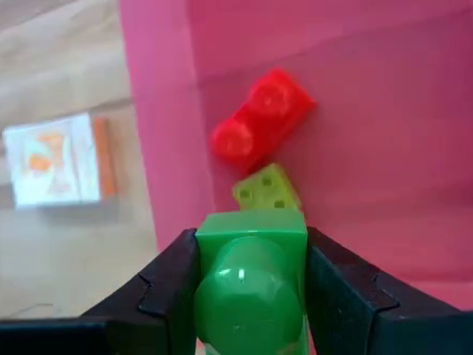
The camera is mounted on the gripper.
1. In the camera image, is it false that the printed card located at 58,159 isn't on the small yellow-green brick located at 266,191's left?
yes
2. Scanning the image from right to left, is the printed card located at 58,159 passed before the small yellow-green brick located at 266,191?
no
